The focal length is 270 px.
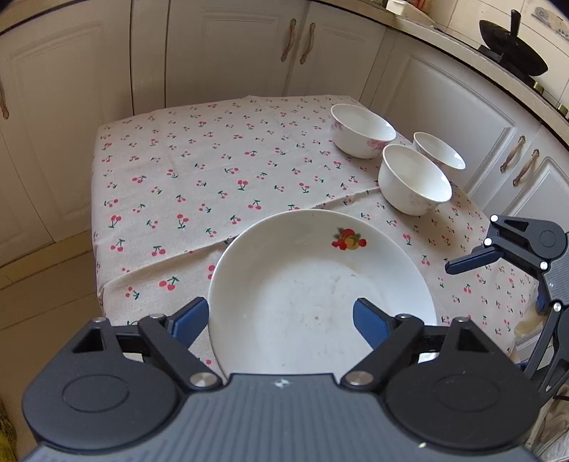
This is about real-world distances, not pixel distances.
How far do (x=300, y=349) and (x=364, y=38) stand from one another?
0.974 m

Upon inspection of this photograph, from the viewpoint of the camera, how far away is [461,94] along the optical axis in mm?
597

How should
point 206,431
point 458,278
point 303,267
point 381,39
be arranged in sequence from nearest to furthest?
point 206,431, point 303,267, point 458,278, point 381,39

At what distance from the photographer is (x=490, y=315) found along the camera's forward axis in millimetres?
252

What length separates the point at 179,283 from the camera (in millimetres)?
215

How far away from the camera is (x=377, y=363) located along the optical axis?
6.5 cm

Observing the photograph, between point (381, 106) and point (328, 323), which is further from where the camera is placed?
point (381, 106)

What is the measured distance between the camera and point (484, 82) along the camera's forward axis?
511mm

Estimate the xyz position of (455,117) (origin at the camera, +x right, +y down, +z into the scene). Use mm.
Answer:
(560, -394, 653)

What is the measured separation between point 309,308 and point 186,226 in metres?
0.142

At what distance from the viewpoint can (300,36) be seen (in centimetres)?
60.5

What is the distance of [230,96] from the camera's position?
66.8cm

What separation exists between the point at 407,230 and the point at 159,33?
0.639 metres

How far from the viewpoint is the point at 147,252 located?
225 millimetres

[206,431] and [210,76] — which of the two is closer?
[206,431]

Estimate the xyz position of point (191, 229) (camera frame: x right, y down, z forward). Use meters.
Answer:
(-0.089, -0.009, 0.251)

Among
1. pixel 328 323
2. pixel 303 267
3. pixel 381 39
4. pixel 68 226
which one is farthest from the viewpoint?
pixel 381 39

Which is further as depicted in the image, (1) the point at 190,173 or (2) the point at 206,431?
(1) the point at 190,173

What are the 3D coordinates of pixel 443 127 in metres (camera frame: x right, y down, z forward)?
(0.537, -0.373, 0.708)

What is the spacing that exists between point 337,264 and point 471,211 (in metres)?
0.331

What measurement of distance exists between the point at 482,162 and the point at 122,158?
36.14 inches

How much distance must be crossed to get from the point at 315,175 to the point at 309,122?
15.5 centimetres

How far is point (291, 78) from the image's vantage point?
0.717 m
